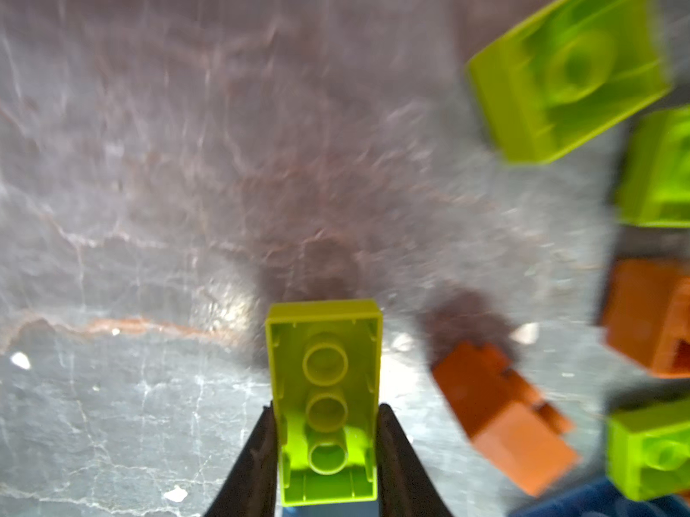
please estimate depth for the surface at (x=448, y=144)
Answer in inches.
3.8 in
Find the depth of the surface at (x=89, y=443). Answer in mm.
112 mm
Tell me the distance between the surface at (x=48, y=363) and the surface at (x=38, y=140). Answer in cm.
7.5 cm
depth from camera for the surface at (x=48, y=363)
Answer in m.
0.102 m
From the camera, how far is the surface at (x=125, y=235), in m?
0.093 m
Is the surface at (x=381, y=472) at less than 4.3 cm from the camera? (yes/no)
No
